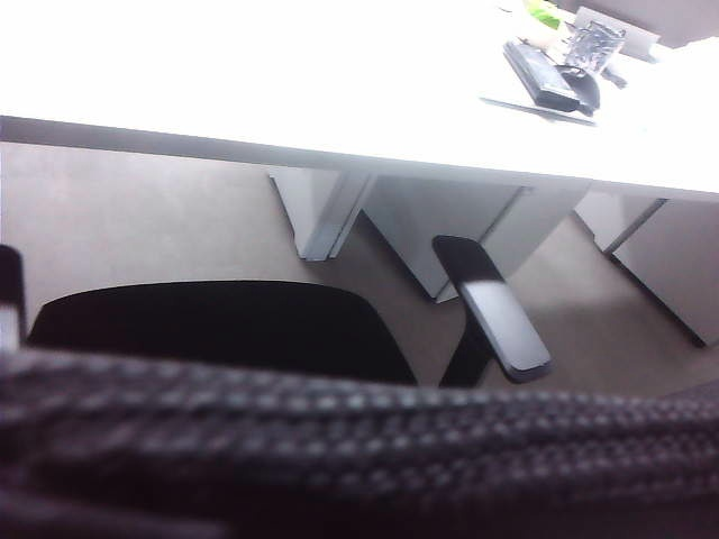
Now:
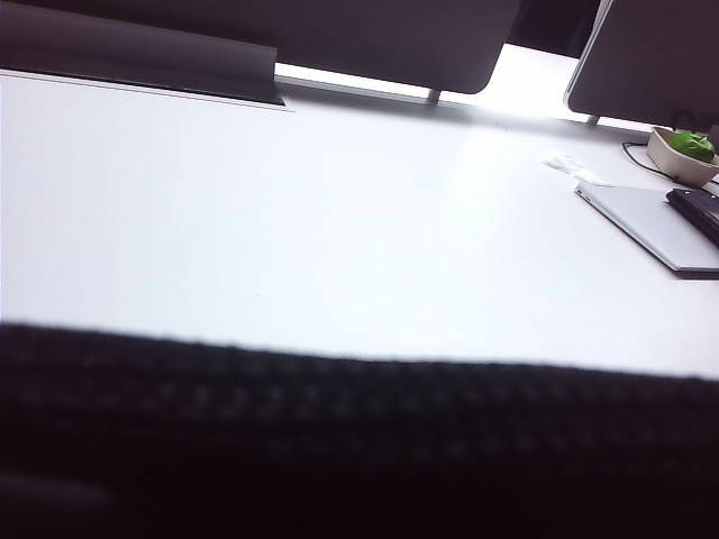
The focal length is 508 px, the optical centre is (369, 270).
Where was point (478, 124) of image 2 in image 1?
out of view
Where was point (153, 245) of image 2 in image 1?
out of view
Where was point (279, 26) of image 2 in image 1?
out of view
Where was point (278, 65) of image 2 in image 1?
out of view
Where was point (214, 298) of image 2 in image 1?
[78, 39]
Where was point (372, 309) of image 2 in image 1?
[219, 76]
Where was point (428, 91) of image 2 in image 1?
out of view
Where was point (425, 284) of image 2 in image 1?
[273, 72]
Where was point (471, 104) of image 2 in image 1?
out of view
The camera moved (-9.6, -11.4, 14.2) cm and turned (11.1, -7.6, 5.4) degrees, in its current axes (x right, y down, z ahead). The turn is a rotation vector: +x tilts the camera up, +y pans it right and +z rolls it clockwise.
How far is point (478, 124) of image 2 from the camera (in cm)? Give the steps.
In image 1: out of view, so can't triangulate
Estimated depth: about 94.5 cm
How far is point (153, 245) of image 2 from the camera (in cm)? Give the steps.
In image 1: out of view, so can't triangulate
Estimated depth: about 42.2 cm
